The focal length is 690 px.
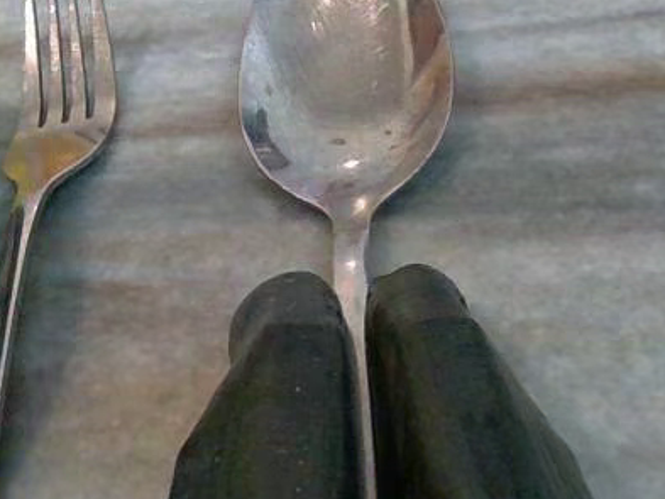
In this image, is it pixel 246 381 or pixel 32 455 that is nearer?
pixel 246 381

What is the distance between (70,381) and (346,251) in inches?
1.93

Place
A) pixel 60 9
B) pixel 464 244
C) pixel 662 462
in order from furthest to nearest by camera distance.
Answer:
pixel 60 9, pixel 464 244, pixel 662 462

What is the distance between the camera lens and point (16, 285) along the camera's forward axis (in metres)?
0.12

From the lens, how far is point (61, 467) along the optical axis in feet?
0.31

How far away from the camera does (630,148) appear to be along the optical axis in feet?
0.38

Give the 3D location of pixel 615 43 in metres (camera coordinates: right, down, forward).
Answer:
(0.053, -0.039, 0.132)

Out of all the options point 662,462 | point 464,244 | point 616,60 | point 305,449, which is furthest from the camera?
point 616,60

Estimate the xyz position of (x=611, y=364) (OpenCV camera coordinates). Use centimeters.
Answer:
(3.7, 1.5, 9.3)

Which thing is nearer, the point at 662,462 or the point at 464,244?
the point at 662,462

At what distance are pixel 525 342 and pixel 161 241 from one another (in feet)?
0.20

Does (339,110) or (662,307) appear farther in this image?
(339,110)

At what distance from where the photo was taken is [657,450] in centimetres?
8.5

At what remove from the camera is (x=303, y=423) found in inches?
2.54

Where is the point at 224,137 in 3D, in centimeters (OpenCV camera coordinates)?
(-2.1, -2.2, 13.3)

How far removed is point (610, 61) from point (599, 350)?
0.201 ft

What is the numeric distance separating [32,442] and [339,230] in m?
0.06

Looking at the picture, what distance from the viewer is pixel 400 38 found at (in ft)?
0.46

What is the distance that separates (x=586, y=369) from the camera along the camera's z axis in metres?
0.09

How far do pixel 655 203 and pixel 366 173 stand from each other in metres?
0.05

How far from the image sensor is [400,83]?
136 millimetres

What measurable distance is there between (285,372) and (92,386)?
0.146 feet

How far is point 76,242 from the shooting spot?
4.82 inches
